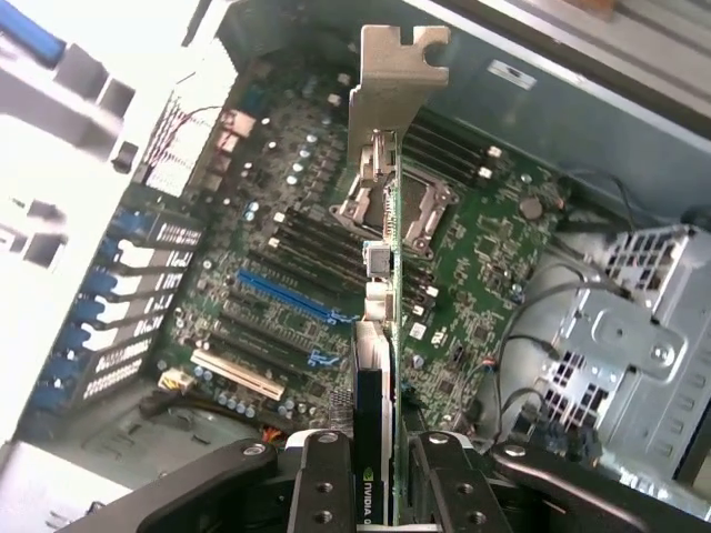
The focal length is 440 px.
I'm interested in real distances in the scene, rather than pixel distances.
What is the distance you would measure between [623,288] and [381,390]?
0.329m

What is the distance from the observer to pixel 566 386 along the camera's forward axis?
1.266ft

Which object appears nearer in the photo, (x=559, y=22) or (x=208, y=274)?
(x=208, y=274)

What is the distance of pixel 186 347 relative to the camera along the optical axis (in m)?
0.395

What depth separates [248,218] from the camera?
386mm

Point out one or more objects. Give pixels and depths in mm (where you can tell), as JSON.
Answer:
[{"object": "pale metal bracket", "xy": [394, 96]}, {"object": "motherboard", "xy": [489, 243], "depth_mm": 400}]

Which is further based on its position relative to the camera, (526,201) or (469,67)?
(526,201)

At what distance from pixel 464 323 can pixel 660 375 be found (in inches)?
5.98

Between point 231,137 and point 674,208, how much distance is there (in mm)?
376

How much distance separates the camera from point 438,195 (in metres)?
0.392

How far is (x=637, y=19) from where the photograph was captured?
42.7 cm

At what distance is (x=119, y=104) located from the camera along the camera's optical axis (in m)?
0.374

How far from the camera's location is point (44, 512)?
24.9cm

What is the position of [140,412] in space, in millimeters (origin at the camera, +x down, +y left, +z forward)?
(109, 166, 336)

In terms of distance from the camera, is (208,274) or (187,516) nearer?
(187,516)

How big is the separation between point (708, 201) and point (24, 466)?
0.489 meters

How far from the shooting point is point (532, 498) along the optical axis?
93 mm

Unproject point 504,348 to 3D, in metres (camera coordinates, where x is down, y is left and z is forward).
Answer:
(0.072, -0.142, 0.412)
